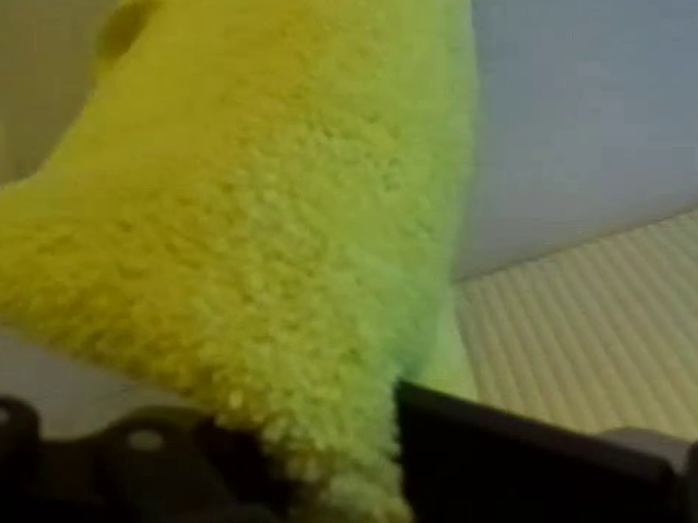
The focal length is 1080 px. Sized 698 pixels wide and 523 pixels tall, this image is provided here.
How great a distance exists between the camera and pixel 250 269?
139mm

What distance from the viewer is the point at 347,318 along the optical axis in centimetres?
14.3

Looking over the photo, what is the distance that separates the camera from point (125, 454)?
116 mm

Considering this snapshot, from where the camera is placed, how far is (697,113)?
465 mm

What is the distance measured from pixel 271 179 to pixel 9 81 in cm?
32.6

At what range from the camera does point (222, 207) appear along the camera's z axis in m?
0.14

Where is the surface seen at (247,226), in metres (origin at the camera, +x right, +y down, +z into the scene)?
(-0.013, -0.005, 0.142)

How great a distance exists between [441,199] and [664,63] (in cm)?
31.9

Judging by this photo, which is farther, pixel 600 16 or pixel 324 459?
pixel 600 16

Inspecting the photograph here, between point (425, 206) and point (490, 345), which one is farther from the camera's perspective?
point (490, 345)

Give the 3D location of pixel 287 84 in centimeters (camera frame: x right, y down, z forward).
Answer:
(-0.9, -2.6, 15.7)

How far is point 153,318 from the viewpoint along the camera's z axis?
0.14m

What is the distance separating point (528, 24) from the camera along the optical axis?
1.457 ft

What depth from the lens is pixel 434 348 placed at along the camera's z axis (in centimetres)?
15.6

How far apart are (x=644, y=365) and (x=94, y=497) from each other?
11.69 inches

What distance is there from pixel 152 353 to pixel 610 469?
54 millimetres

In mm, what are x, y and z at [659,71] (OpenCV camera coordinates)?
(119, -76, 456)

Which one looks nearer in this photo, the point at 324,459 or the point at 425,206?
the point at 324,459

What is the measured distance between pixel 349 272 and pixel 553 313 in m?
0.30

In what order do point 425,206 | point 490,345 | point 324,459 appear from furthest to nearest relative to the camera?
1. point 490,345
2. point 425,206
3. point 324,459

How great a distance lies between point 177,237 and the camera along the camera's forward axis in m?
0.14

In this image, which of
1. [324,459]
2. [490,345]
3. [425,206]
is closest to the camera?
[324,459]
